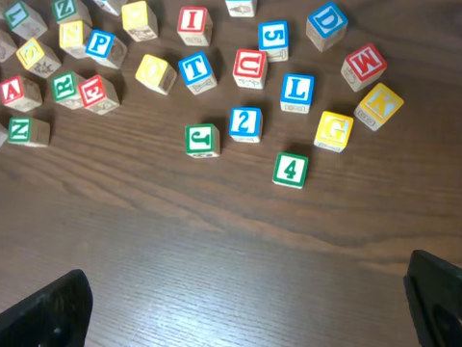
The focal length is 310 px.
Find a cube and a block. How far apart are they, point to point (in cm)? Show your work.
Cube: pixel (380, 104), depth ≈ 29.8 cm
Block: pixel (296, 90), depth ≈ 31.3 cm
Difference in the image plane ≈ 8.0 cm
Depth difference = 31.3 - 29.8 = 1.5 cm
Straight-line distance = sqrt(difference in the image plane^2 + depth difference^2) = sqrt(8.0^2 + 1.5^2) = 8.1 cm
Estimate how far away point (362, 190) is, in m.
0.32
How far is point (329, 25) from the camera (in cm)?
31.5
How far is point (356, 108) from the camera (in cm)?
33.1
